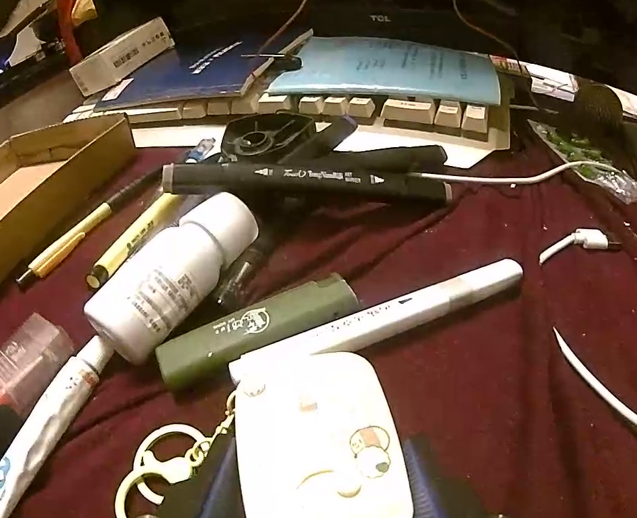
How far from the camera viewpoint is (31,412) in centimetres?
12.8

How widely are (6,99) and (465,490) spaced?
1320mm

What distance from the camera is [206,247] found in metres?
0.168

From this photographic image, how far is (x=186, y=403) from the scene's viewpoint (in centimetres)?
14.0

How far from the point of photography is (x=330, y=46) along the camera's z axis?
34.8 cm

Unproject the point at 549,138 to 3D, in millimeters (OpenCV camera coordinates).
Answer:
(178, -102, 282)

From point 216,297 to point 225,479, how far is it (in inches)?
3.51

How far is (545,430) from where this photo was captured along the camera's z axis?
0.390 ft

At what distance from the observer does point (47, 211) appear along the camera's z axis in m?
0.238

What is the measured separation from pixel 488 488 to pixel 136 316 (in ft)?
0.450

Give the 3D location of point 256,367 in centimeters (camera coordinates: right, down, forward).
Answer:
(-2.1, 3.6, 13.7)

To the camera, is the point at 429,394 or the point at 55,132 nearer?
the point at 429,394

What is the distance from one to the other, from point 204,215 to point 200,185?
1.8 centimetres

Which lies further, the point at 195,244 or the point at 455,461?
the point at 195,244

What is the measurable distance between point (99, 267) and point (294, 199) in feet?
0.325

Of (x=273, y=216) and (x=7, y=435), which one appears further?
(x=273, y=216)

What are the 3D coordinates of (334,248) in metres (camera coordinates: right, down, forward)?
(0.008, -0.005, 0.198)

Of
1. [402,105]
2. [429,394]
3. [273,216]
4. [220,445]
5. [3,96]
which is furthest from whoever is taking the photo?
[3,96]

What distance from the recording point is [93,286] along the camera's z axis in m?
0.163

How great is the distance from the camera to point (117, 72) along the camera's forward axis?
37.2 cm

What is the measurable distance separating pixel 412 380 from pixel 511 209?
128 mm

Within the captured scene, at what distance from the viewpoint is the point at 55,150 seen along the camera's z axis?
347 millimetres

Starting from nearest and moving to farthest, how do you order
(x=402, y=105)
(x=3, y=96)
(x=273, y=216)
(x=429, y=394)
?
(x=429, y=394) → (x=273, y=216) → (x=402, y=105) → (x=3, y=96)
